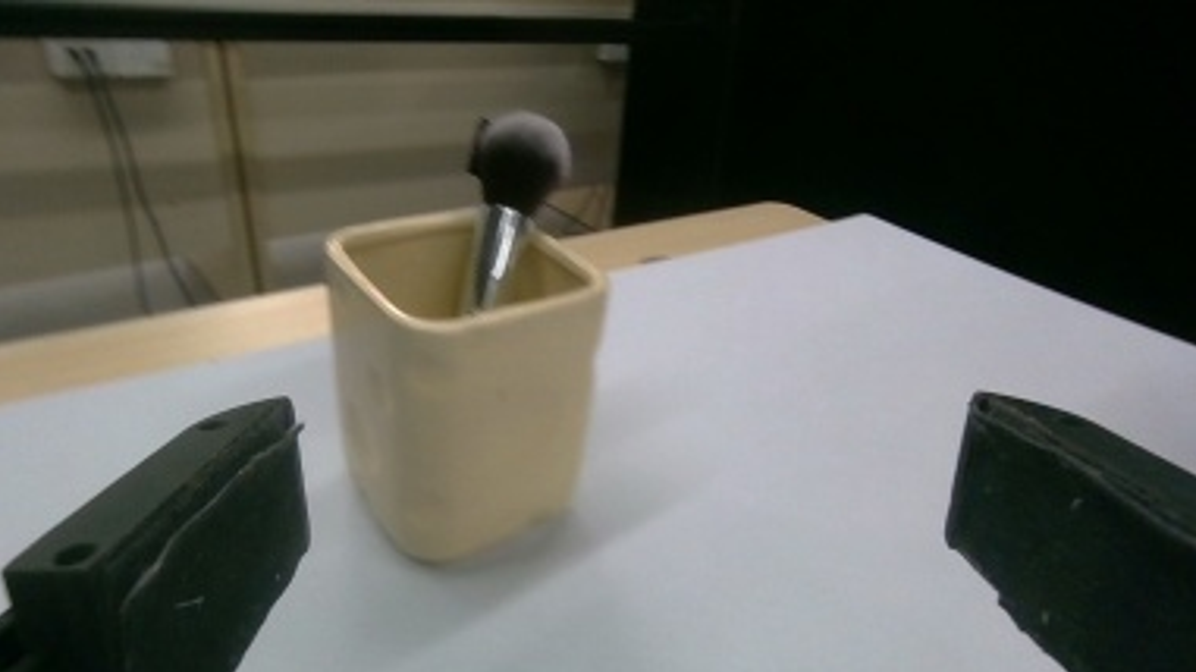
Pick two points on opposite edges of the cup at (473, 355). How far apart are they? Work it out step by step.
True size ≈ 13.3 cm
Edge pixels: (461, 211), (490, 546)
Apparent size = √((490 − 461)² + (546 − 211)²) = 336 px
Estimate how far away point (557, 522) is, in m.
0.289
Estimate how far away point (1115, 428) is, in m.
0.394
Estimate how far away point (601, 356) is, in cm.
40.1
